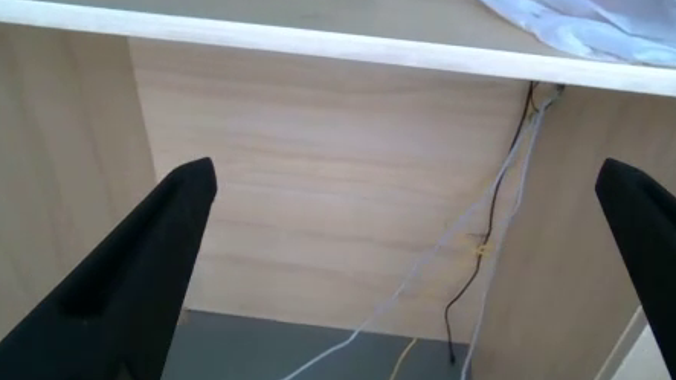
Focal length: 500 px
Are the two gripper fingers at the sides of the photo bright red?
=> No, the gripper fingers are black.
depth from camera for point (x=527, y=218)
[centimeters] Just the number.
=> 85.8
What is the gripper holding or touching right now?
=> Nothing, its fingers are apart with nothing between them.
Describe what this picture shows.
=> Two black gripper fingers point toward the inside of a light wooden compartment, where several loose cables hang down on the right and some crumpled whitish plastic lies on the surface above.
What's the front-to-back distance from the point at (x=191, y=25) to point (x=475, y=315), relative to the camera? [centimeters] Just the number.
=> 83.5
